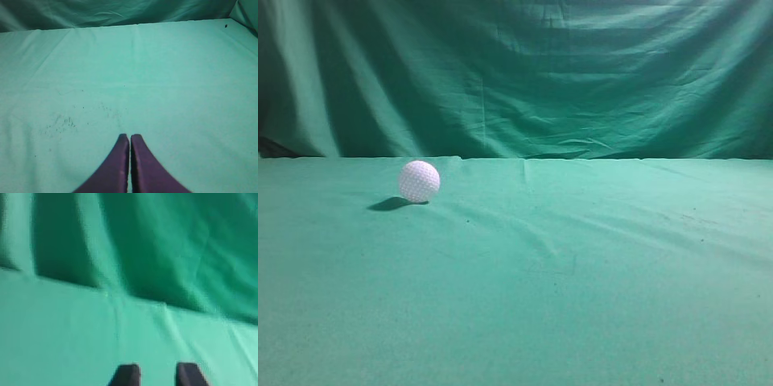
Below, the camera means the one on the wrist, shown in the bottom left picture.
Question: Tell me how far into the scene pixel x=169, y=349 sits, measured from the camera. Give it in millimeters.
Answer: 579 millimeters

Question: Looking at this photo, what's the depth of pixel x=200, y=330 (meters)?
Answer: 0.648 meters

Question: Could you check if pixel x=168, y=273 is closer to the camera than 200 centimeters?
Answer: yep

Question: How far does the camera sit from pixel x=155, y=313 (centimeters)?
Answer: 65.2 centimeters

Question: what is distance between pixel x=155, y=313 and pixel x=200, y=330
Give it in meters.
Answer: 0.076 meters

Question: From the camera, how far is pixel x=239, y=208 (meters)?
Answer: 0.632 meters

